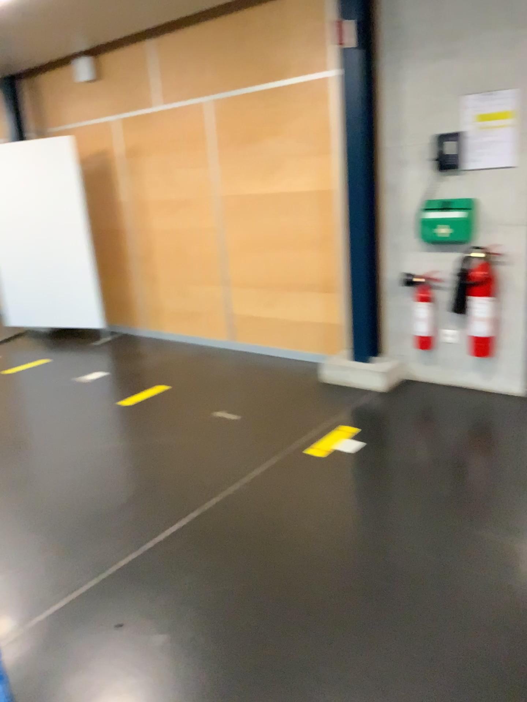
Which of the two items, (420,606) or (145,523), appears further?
(145,523)

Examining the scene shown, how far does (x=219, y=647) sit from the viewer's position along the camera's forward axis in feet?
6.12

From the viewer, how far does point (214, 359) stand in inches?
192

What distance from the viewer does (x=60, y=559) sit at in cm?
236

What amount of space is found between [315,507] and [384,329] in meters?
1.72

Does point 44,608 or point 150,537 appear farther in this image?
point 150,537

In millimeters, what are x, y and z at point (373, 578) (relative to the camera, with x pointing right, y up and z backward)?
(401, -850, -2117)

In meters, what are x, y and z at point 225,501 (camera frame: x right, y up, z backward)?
(-0.17, -0.73, -2.71)

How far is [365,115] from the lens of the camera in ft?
12.7

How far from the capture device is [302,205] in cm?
438

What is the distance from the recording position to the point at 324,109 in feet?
13.2

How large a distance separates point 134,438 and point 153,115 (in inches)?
109

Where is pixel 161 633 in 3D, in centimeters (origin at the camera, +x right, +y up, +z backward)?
(-33, -96, -194)

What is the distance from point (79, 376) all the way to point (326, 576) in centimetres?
315

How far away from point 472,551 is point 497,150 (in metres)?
2.28

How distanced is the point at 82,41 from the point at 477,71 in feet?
9.93

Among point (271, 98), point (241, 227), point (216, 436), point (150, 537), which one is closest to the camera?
point (150, 537)

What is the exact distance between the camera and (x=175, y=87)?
4637 mm

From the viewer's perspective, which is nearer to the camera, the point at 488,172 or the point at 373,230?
the point at 488,172

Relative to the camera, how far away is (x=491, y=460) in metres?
2.86

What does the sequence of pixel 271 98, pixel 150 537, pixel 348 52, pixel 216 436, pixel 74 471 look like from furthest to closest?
pixel 271 98, pixel 348 52, pixel 216 436, pixel 74 471, pixel 150 537

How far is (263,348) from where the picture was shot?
4.81 metres

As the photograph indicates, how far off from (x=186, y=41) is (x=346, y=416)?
3.02 m
